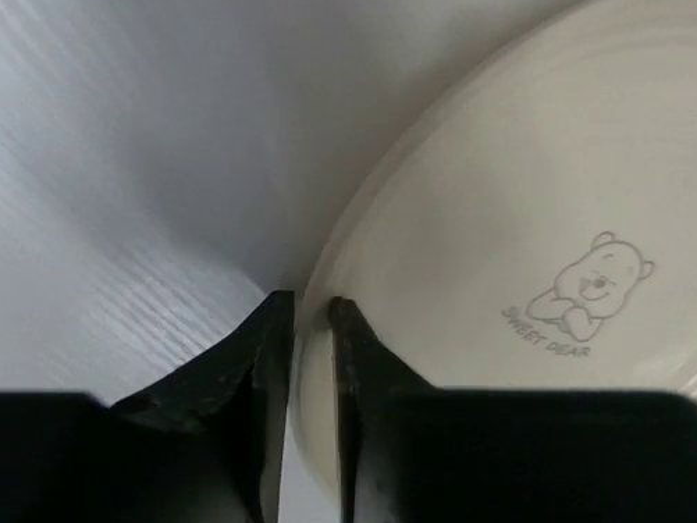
(1) The surface at (619, 70) vs the surface at (416, 291), which is nearer the lens?
Solution: The surface at (619, 70)
(2) I want to know how far the surface at (273, 196) is from the camera.
Solution: 0.133 metres
(3) Which has the lower depth value, the surface at (270, 67) or the surface at (575, 170)?
Solution: The surface at (270, 67)
(4) What's the distance from my viewpoint to the surface at (639, 145)?
Solution: 0.143 metres
(5) The surface at (639, 145) from the surface at (270, 67), distance?
Solution: 0.097 metres
(6) What's the z-distance of the surface at (553, 202) from the camera?
Solution: 0.146 metres
(7) Please estimate how far the surface at (416, 291) lies from the surface at (575, 170).
Solution: 0.052 metres
